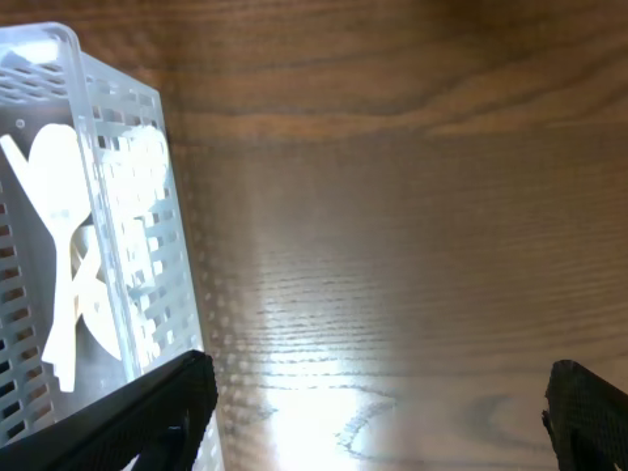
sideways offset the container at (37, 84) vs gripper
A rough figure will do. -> 0.18 m to the left
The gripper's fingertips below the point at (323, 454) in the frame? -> No
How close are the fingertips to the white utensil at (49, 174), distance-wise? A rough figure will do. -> About 0.26 m
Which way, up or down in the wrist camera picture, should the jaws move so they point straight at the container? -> Up
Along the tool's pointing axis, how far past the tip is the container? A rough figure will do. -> About 0.16 m
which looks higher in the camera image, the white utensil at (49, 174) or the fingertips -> The white utensil at (49, 174)
